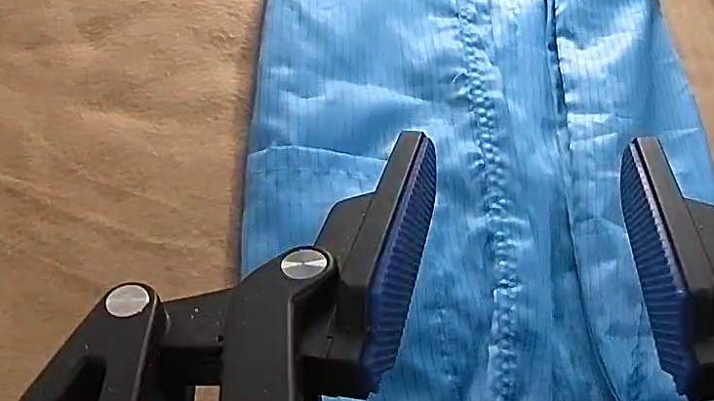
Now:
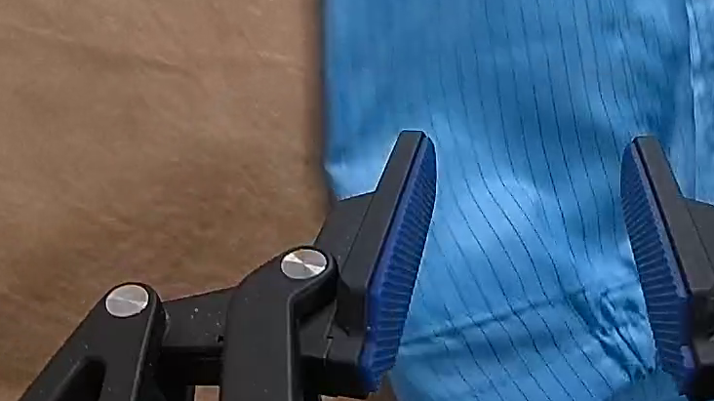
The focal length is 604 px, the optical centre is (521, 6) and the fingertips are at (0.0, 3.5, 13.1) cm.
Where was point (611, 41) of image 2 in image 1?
[431, 316]
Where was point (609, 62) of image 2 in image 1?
[428, 331]
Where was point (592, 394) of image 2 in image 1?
out of view
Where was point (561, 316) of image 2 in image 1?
out of view
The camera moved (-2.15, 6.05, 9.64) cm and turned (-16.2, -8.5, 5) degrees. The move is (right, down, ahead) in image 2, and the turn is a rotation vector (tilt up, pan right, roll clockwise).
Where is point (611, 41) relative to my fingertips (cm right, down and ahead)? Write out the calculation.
Same point in image 1: (431, 316)
Lens distortion: too large to triangulate
Depth by eye ≈ 19.8 cm
Right of the camera = (x − centre x) × depth / focal length = (611 − 521) × 19.8 / 604 = 3.0 cm
Down from the camera = (y − centre y) × depth / focal length = (41 − 6) × 19.8 / 604 = 1.1 cm
Offset = (right, down, depth) − fingertips = (3.0, 1.1, 19.8) − (0.0, 3.5, 13.1) = (3.0, -2.4, 6.7) cm
If I closed now, would that point be between the fingertips? no
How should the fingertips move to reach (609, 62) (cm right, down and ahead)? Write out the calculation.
Same point in image 1: (428, 331)
Lens distortion: too large to triangulate
Depth by eye ≈ 19.4 cm
Right of the camera = (x − centre x) × depth / focal length = (609 − 521) × 19.4 / 604 = 2.8 cm
Down from the camera = (y − centre y) × depth / focal length = (62 − 6) × 19.4 / 604 = 1.8 cm
Offset = (right, down, depth) − fingertips = (2.8, 1.8, 19.4) − (0.0, 3.5, 13.1) = (2.8, -1.7, 6.3) cm
If I closed now, would that point be between the fingertips? no
